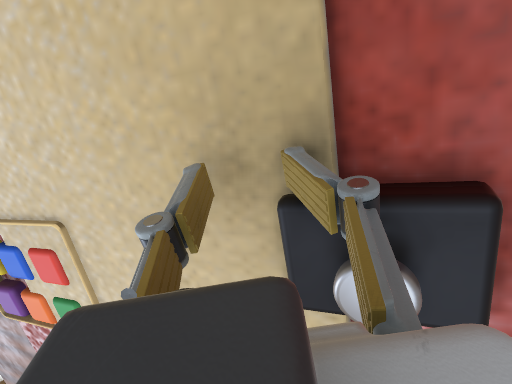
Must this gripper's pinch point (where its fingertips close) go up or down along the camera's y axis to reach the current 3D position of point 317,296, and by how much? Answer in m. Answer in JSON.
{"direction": "down", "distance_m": 0.076}

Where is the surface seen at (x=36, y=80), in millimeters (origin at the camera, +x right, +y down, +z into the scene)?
(-175, -89, 238)

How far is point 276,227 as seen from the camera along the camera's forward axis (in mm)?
209

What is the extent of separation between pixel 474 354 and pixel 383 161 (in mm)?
149

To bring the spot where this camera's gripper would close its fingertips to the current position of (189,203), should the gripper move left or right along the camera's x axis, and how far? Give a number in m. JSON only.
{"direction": "left", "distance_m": 0.031}

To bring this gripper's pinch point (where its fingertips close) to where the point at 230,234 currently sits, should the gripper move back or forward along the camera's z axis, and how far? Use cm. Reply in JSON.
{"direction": "forward", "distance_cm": 5.4}

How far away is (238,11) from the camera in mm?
163

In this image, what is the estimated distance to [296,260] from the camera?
200 mm

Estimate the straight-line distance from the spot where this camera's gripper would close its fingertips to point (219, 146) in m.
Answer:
0.044

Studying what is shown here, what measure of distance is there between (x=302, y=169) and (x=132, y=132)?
0.462 ft

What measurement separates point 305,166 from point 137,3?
14.5 centimetres

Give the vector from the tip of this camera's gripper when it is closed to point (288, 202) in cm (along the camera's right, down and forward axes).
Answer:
(2.2, 1.1, 1.5)

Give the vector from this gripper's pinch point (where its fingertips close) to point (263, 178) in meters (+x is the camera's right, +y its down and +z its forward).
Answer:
(0.006, -0.004, 0.025)

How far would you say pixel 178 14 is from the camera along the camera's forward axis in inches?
6.93

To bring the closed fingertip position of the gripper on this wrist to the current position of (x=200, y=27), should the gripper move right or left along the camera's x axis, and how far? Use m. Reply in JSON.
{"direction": "left", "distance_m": 0.031}

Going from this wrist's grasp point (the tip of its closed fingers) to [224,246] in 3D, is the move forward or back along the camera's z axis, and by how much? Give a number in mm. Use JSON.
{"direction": "forward", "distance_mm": 61}

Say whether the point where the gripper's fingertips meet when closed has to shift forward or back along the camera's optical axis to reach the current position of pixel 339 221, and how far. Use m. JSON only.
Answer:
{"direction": "back", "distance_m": 0.031}

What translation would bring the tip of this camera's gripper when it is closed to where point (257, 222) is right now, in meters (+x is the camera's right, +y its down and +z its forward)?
(0.002, 0.026, 0.040)

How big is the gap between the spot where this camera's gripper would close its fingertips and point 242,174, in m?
0.031

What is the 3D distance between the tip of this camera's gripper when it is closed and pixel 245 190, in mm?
34
